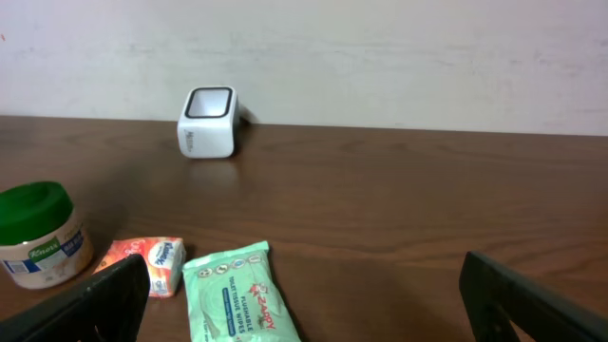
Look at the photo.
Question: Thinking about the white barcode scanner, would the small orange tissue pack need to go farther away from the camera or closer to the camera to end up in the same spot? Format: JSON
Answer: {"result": "farther"}

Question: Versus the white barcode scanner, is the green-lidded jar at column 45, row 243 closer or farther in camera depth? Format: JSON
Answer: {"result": "closer"}

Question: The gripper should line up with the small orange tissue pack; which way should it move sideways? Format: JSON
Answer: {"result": "left"}

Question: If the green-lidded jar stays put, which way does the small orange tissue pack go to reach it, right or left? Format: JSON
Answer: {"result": "left"}

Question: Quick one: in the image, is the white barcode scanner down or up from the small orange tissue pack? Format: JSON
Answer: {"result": "up"}

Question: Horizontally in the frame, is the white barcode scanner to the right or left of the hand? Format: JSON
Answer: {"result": "left"}

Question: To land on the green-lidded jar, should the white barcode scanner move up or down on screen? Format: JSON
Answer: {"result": "down"}

